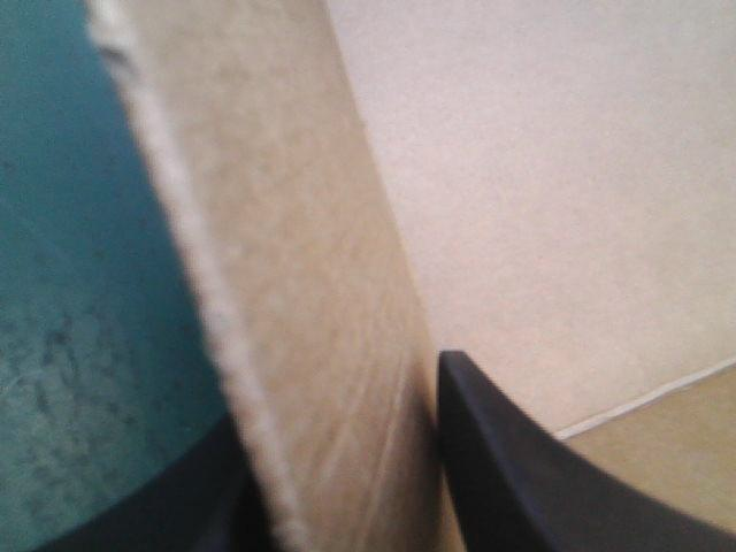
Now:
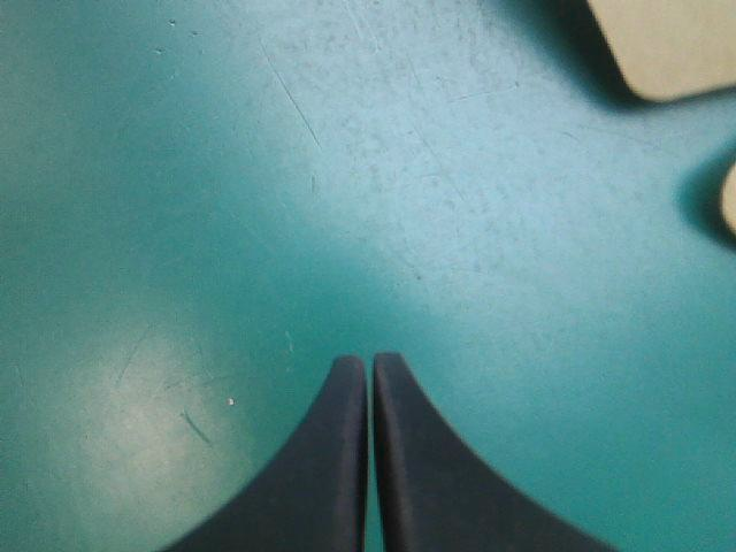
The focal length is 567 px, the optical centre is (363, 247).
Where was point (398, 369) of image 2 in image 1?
on the gripper
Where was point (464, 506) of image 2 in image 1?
on the gripper
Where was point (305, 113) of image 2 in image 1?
out of view
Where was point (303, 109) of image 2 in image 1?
out of view
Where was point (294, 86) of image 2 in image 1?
out of view
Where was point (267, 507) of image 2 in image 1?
on the gripper
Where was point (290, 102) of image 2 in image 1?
out of view
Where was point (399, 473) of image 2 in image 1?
on the gripper
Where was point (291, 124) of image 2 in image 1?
out of view
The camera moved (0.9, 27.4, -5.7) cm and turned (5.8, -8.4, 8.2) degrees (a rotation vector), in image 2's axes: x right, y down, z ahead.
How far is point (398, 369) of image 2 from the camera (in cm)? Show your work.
Match in image 1: it moves with the camera, so can't triangulate
Depth by eye ~ 10.7 cm
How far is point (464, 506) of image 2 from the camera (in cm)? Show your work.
Match in image 1: it moves with the camera, so can't triangulate
Depth by eye ~ 6.6 cm
